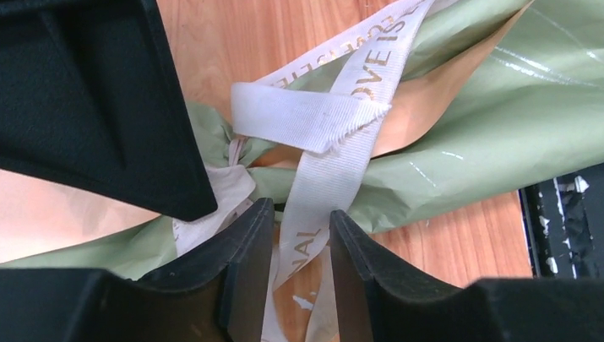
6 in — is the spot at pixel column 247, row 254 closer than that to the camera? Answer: yes
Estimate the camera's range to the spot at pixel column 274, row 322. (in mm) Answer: Seen from the camera, the spot at pixel column 274, row 322 lies at a depth of 203 mm.
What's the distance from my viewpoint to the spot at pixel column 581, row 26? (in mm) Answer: The range from the camera to the spot at pixel column 581, row 26 is 173 mm.
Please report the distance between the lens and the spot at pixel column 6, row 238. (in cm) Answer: In this image, the depth of the spot at pixel column 6, row 238 is roughly 16.2 cm.
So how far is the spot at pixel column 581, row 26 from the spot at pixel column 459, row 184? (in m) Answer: The distance separating the spot at pixel column 581, row 26 and the spot at pixel column 459, row 184 is roughly 0.102 m.
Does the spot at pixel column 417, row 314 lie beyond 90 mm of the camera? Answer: no
